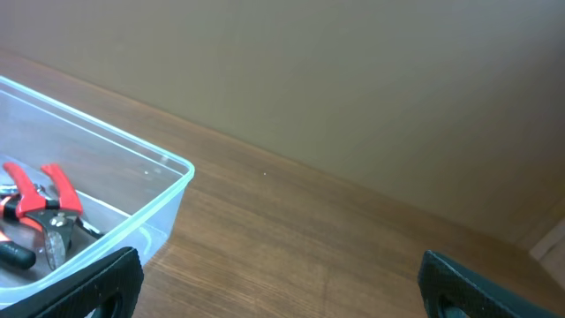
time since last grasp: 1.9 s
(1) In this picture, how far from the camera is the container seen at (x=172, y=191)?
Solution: about 25.0 cm
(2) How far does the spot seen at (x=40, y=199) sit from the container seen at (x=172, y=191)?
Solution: about 14.4 cm
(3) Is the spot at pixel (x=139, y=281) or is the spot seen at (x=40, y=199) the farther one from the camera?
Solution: the spot seen at (x=40, y=199)
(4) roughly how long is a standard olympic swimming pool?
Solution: 50 metres
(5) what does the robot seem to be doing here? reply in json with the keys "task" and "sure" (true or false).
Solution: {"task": "possibly picking up or putting away hand tools in a bin", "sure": false}
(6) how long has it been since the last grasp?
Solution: 1.9 s
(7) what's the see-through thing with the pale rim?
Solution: a plastic bin
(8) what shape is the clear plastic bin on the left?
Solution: rectangular, like an open box
